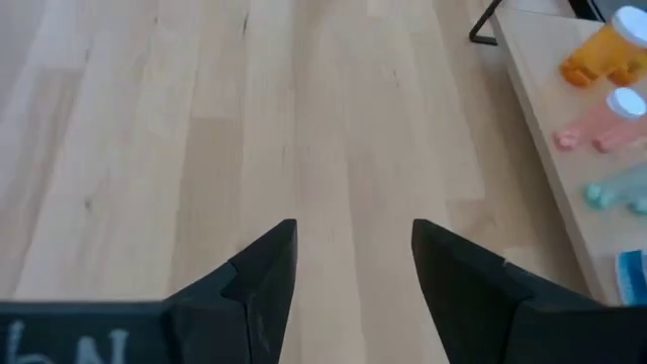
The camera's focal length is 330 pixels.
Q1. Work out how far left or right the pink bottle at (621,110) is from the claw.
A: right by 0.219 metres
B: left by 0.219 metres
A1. A

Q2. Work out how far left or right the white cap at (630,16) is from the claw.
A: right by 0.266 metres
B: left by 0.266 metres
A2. A

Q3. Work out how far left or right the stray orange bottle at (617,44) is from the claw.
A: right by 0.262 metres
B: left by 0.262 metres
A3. A

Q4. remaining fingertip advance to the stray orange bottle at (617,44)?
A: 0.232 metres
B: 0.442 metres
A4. A

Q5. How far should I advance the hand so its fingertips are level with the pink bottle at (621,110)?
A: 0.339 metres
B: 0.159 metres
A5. B

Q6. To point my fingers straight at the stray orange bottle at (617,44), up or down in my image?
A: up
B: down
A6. A

